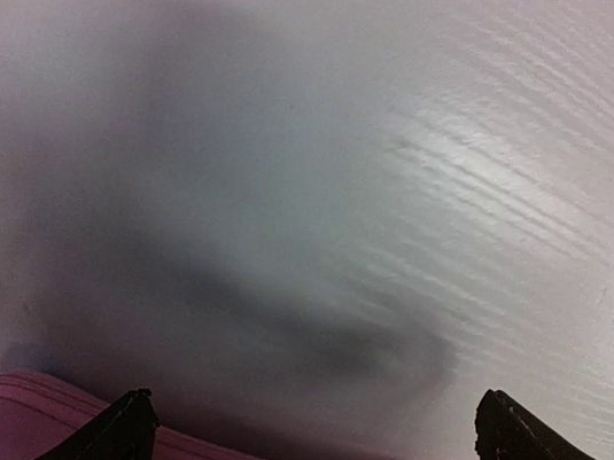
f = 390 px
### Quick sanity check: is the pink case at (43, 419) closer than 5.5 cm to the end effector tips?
no

